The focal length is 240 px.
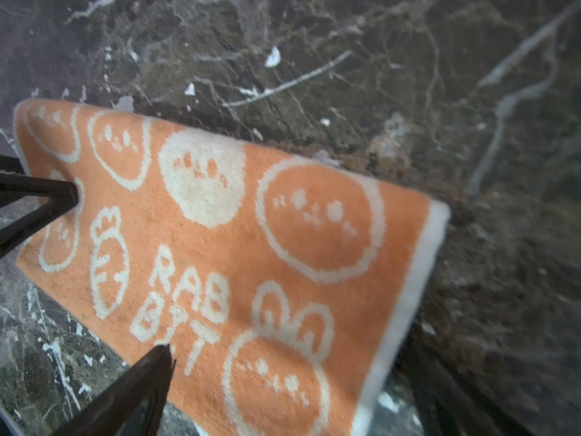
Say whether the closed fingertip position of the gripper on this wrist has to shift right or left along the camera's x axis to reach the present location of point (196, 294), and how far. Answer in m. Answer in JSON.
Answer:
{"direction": "left", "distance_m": 0.046}

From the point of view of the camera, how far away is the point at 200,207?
0.386 ft

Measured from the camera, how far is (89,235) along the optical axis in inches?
6.36

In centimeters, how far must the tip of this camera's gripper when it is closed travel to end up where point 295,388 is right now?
2.4

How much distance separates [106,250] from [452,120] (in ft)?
0.636

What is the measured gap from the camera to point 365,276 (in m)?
0.093

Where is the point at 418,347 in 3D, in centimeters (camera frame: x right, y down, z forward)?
(4.5, 4.2, 8.5)

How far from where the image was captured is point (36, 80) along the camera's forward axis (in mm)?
202

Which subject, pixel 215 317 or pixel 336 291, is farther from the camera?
pixel 215 317

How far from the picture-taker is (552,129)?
0.255 ft

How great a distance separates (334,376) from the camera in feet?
0.332

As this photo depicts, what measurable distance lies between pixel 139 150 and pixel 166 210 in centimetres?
3.2

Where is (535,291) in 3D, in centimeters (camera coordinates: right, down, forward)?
(8.1, 2.3, 8.1)

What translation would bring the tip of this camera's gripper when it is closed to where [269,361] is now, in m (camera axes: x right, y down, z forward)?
(-0.008, 0.011, 0.017)

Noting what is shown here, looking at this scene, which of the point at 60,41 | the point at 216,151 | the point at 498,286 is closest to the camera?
the point at 498,286

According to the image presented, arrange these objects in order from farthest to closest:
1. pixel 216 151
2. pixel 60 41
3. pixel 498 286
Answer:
pixel 60 41, pixel 216 151, pixel 498 286

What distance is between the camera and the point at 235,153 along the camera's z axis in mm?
106

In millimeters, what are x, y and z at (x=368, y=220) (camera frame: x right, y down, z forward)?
(28, 1, 90)

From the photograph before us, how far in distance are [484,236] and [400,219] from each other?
3.0 centimetres

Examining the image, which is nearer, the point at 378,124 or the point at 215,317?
the point at 378,124

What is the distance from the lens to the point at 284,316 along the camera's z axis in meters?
0.107

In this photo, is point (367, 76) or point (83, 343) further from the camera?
point (83, 343)

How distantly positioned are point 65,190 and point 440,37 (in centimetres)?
21.6

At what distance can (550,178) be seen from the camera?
78 mm

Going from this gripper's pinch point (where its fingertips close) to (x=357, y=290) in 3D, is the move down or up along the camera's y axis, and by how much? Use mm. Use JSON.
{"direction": "up", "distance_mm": 24}

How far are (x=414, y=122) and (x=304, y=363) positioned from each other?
0.335 ft

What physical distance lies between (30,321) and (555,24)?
0.394 meters
